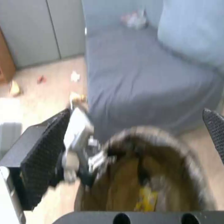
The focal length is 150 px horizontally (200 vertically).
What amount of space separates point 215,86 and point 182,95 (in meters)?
0.194

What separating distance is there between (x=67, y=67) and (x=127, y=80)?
4.291ft

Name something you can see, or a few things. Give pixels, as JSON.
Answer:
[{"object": "bin", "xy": [166, 133]}]

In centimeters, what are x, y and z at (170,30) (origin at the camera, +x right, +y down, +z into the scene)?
(37.7, -39.7, 94.8)

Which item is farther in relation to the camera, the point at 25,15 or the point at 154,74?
the point at 25,15

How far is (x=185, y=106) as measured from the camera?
77.5 centimetres

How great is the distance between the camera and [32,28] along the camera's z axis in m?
1.869

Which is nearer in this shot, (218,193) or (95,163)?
(95,163)

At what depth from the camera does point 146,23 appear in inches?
58.65

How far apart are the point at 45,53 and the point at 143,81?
1.684 m

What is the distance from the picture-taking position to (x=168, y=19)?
964mm

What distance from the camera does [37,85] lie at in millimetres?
1702

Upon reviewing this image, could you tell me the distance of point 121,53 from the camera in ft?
3.543

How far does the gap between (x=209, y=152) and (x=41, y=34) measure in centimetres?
200.5

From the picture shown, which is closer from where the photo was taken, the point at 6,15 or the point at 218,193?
the point at 218,193

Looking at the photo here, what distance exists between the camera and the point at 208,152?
81.0 centimetres

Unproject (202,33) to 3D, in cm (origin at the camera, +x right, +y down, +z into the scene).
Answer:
(45.7, -29.8, 73.3)

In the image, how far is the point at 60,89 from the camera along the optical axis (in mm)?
1566
